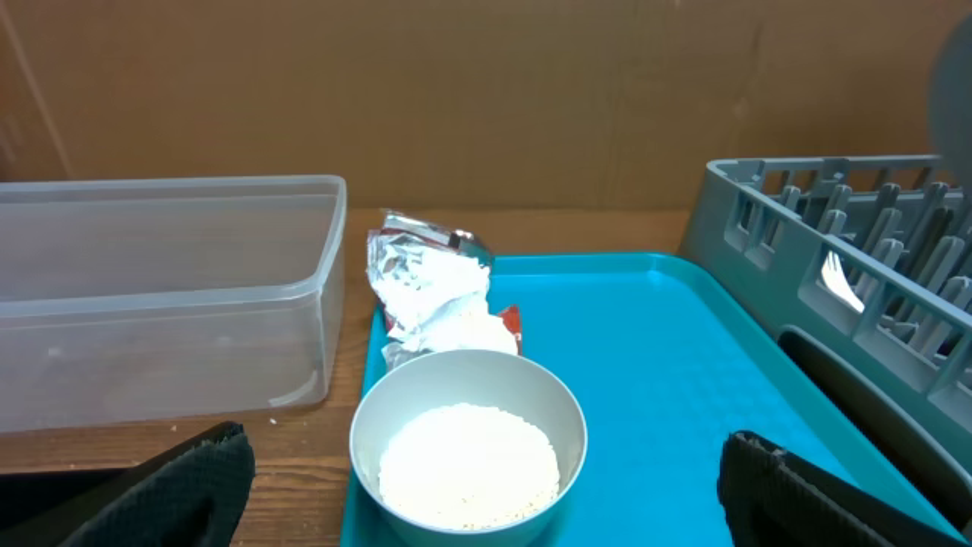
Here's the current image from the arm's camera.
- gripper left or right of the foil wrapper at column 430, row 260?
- Right
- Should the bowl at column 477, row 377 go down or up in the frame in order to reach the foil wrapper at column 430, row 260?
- Up
